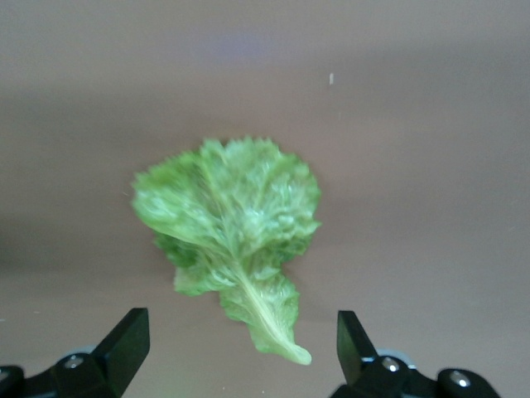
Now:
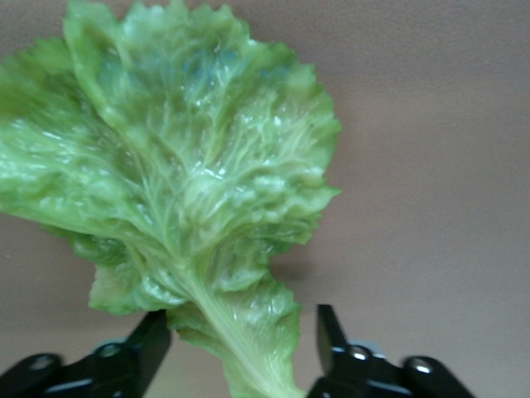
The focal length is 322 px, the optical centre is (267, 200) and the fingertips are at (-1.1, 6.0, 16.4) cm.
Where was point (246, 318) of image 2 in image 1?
[268, 298]
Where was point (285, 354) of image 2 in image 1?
[289, 323]
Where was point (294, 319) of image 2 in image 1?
[295, 301]
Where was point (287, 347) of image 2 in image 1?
[291, 319]
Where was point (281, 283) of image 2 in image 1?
[287, 279]
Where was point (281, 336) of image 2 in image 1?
[287, 311]
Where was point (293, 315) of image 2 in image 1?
[295, 299]
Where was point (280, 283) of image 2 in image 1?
[286, 279]
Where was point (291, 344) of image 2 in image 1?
[293, 318]
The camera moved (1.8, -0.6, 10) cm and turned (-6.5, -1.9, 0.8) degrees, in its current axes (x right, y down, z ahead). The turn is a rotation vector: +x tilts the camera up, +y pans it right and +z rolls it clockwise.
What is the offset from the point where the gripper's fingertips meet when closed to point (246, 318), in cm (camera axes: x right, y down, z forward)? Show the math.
Match in image 1: (268, 298)
Lens distortion: small
With the camera's turn undone = (268, 298) rotated by (6.5, 1.9, -0.8) degrees = (280, 259)
Shift in y = 259 - 318 = -59 px
Pixels from centre = 259 - 200 = 59 px
Depth = (focal length × move down - pixels from centre × move ahead) / shift = (322 × (-0.6) - 59 × 10) / (-59) = (-193.2 - 590) / (-59) = -783.2 / (-59) = 13.3 cm
Right of the camera = (x - centre x) × depth / focal length = (246 - 267) × 13.3 / 322 = -0.9 cm
Down from the camera = (y - centre y) × depth / focal length = (318 - 200) × 13.3 / 322 = 4.9 cm
Offset = (right, down, depth) - fingertips = (-0.9, 4.9, 13.3) - (-1.1, 6.0, 16.4) = (0.2, -1.1, -3.1) cm
Would closing now pinch that exact spot? maybe
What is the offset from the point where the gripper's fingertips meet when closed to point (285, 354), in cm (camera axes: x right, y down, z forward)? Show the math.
Match in image 1: (289, 323)
Lens distortion: small
With the camera's turn undone = (289, 323) rotated by (6.5, 1.9, -0.8) degrees = (300, 283)
Shift in y = 283 - 354 = -71 px
Pixels from centre = 283 - 200 = 83 px
Depth = (focal length × move down - pixels from centre × move ahead) / shift = (322 × (-0.6) - 83 × 10) / (-71) = (-193.2 - 830) / (-71) = -1023.2 / (-71) = 14.4 cm
Right of the camera = (x - centre x) × depth / focal length = (285 - 267) × 14.4 / 322 = 0.8 cm
Down from the camera = (y - centre y) × depth / focal length = (354 - 200) × 14.4 / 322 = 6.9 cm
Offset = (right, down, depth) - fingertips = (0.8, 6.9, 14.4) - (-1.1, 6.0, 16.4) = (1.9, 0.9, -2.0) cm
Would closing now pinch that exact spot? yes
